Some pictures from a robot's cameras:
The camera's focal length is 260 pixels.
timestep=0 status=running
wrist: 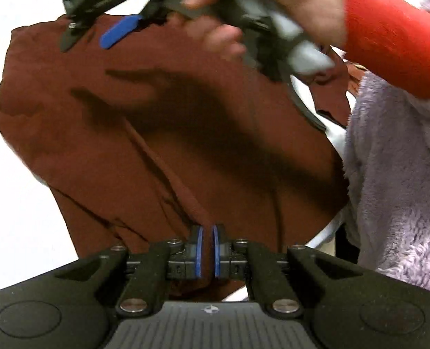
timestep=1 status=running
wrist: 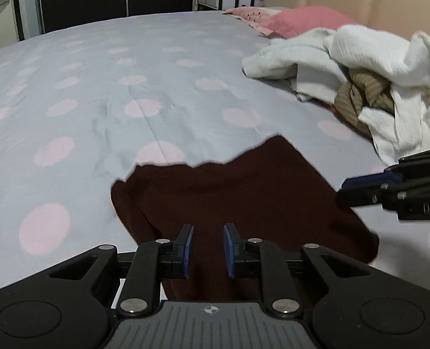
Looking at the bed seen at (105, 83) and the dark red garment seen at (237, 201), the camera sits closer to the dark red garment.
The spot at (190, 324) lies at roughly 5.5 cm from the camera.
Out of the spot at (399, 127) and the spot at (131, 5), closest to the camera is the spot at (399, 127).
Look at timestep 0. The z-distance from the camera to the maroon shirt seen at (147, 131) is 23.5 cm.
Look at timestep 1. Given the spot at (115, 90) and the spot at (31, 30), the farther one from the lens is the spot at (31, 30).
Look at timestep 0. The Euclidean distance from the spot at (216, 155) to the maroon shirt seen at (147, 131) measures 7.1 cm.
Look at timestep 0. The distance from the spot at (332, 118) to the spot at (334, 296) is 34.3 cm.
